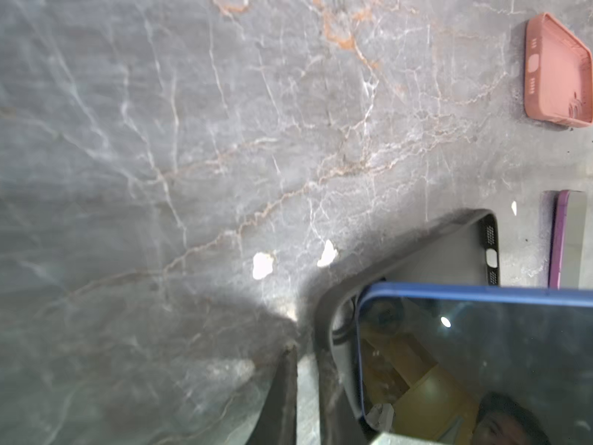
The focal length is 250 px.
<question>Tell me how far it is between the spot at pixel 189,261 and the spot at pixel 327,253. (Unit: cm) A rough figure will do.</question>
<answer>5 cm.</answer>
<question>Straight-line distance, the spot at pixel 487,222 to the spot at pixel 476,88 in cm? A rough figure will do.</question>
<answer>9 cm.</answer>
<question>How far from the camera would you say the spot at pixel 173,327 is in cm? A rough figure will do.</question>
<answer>8 cm.</answer>
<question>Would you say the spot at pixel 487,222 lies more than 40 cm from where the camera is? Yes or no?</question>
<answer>No.</answer>
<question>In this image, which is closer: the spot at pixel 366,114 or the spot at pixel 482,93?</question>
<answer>The spot at pixel 366,114.</answer>
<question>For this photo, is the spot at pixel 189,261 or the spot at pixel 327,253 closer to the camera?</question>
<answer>The spot at pixel 189,261.</answer>
